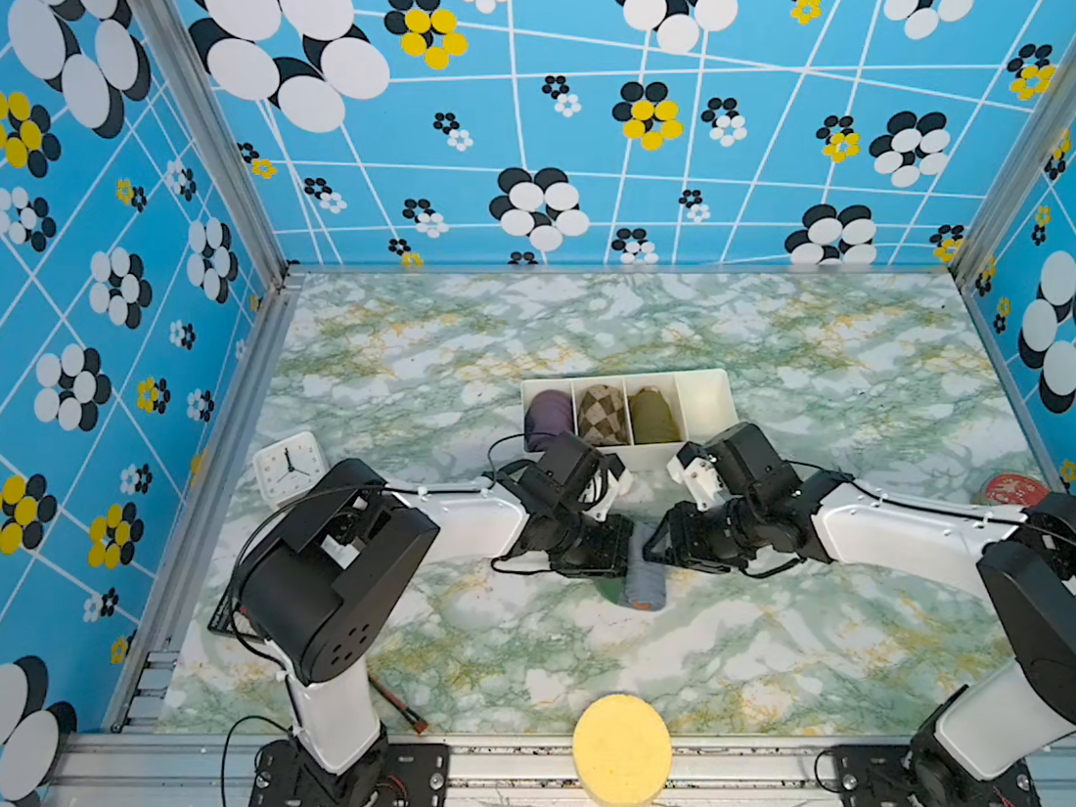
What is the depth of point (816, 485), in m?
0.687
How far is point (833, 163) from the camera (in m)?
1.113
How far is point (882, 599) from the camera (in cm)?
87.3
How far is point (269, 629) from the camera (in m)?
0.488
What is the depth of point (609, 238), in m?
1.227
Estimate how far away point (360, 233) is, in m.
1.213
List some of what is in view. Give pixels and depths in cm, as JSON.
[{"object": "yellow round sponge", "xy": [623, 746], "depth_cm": 74.6}, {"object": "purple rolled sock", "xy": [551, 415], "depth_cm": 98.2}, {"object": "brown argyle rolled sock", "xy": [602, 408], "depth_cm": 98.2}]
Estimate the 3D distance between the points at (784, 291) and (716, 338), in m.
0.161
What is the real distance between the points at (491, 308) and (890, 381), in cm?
62.7
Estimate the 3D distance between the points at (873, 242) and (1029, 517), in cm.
80.2
